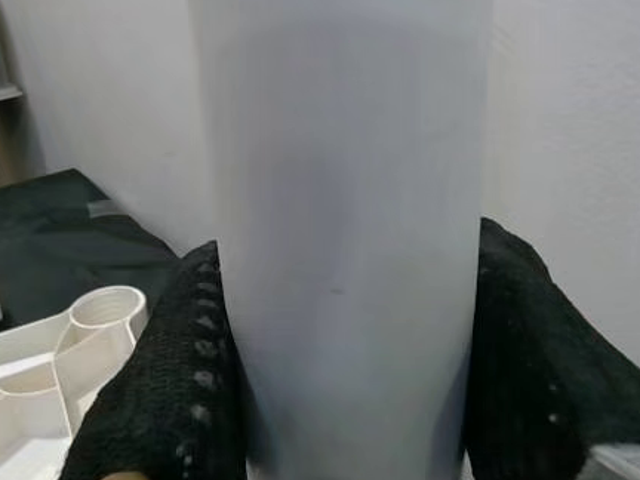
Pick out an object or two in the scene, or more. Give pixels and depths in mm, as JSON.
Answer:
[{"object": "leg", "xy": [335, 196], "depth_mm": 58}]

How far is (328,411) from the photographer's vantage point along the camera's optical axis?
0.067 meters

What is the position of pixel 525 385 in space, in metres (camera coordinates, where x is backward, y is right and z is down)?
(-0.064, 0.021, 0.015)

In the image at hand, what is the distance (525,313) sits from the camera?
0.067 m

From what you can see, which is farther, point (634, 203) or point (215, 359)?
point (634, 203)

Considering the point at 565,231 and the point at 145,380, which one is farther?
the point at 565,231

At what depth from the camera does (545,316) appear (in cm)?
6.6

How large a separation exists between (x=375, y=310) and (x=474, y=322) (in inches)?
0.71

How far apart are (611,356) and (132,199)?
69.9cm

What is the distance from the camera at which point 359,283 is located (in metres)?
0.061

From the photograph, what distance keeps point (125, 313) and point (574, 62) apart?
0.308 metres

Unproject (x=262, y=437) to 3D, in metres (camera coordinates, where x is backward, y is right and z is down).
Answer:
(-0.073, -0.007, 0.024)

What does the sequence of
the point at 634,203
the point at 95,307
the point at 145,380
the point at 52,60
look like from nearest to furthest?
the point at 145,380
the point at 634,203
the point at 95,307
the point at 52,60

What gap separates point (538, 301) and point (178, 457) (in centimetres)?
4.1

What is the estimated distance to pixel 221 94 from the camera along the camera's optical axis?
6.0cm

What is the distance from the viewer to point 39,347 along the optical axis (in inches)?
15.65

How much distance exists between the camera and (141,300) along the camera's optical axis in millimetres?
405

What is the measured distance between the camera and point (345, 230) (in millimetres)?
59
